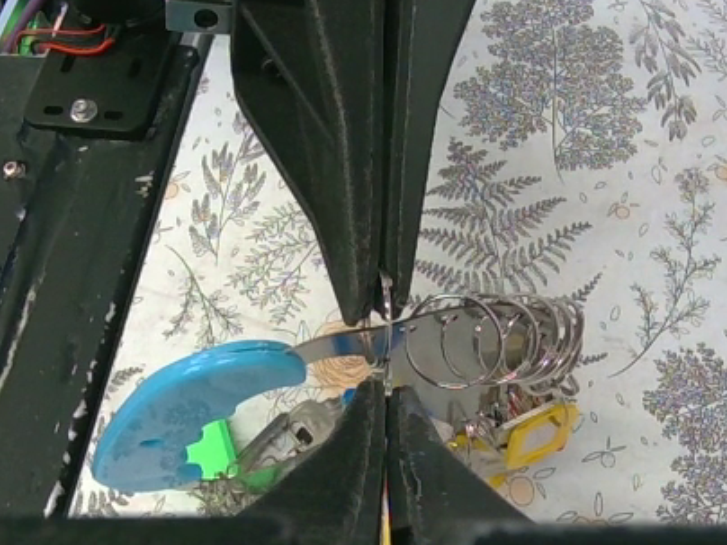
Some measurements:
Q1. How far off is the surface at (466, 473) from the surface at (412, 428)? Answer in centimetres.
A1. About 2.2cm.

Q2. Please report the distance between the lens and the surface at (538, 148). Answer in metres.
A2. About 0.383m.

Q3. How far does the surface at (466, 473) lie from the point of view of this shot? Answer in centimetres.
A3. Somewhere near 9.5cm.

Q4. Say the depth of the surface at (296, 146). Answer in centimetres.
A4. It's about 17.6cm away.

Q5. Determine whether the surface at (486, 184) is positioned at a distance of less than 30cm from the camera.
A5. No.

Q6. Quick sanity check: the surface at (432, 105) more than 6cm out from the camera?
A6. Yes.

